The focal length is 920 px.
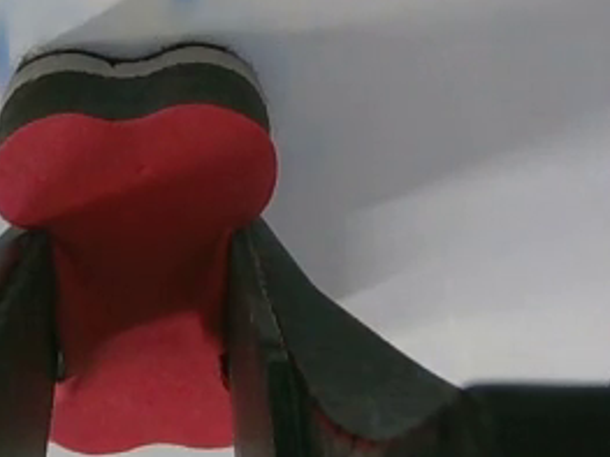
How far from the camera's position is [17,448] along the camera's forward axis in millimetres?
98

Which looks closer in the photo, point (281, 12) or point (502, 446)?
point (502, 446)

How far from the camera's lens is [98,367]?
13.6 centimetres

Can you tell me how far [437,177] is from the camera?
148mm

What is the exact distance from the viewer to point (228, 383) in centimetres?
14.0

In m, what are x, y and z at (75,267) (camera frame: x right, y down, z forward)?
(-0.032, 0.006, 0.126)

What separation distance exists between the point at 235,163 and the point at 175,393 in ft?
0.134

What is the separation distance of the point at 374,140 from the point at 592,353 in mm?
76

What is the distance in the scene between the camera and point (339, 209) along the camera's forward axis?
0.490ft

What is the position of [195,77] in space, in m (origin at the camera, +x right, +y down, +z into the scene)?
(-0.014, -0.020, 0.118)

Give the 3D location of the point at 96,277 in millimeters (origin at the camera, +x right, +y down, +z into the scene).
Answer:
(-29, 7, 127)

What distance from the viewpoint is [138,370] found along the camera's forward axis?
0.453ft

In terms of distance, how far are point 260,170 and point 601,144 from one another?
60 millimetres

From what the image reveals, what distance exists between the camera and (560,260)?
0.168 metres

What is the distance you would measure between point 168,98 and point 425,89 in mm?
41

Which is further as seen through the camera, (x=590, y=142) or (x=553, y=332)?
(x=553, y=332)

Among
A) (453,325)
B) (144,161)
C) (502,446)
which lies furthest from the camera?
(453,325)

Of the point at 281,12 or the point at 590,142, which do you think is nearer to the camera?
the point at 281,12

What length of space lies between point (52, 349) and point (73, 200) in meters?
0.020

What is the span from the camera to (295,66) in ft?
0.419

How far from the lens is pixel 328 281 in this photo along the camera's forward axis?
6.36 inches

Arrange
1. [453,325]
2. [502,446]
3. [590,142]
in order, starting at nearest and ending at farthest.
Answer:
1. [502,446]
2. [590,142]
3. [453,325]
